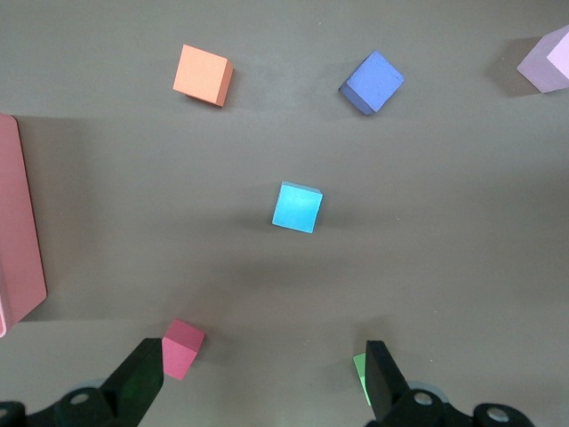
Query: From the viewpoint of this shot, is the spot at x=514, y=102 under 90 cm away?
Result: yes
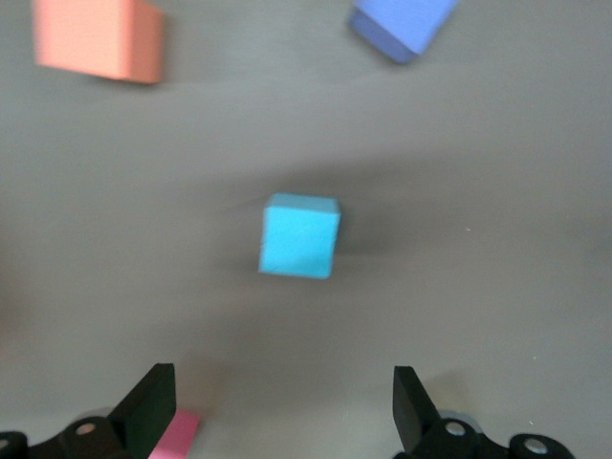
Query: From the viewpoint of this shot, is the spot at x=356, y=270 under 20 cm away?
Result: no
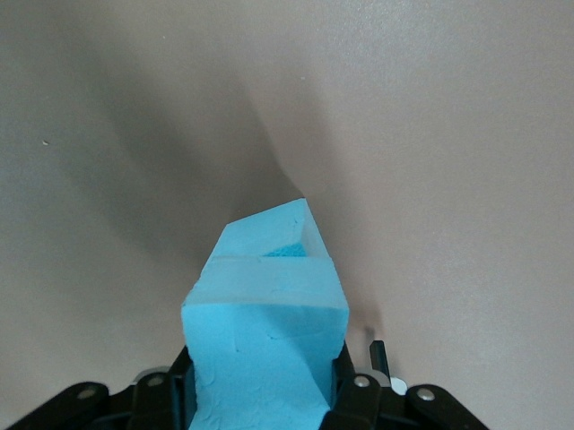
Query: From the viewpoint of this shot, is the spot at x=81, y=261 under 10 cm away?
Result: no
